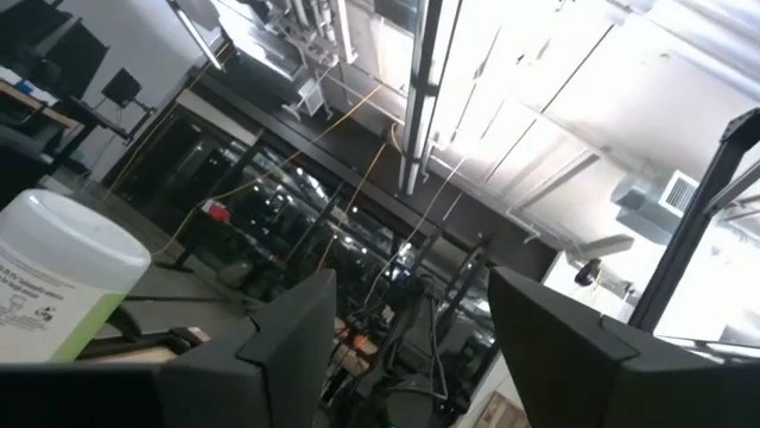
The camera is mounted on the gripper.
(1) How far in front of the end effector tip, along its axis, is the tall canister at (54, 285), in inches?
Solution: 5.8in
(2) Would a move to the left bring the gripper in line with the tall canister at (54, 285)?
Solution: yes
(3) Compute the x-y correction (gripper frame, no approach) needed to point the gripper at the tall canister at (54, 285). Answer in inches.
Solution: 9.9in to the left, 3.4in down
